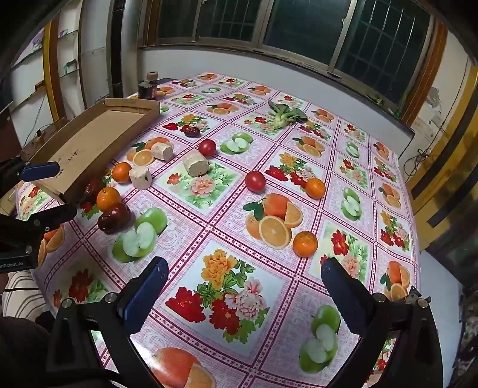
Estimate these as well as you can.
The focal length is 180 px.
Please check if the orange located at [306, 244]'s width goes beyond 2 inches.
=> Nope.
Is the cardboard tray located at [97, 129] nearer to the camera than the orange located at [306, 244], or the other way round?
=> orange
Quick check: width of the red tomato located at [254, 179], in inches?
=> 1.2
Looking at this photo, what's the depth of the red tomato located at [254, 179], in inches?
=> 10.2
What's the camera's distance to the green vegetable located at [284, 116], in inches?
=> 16.7
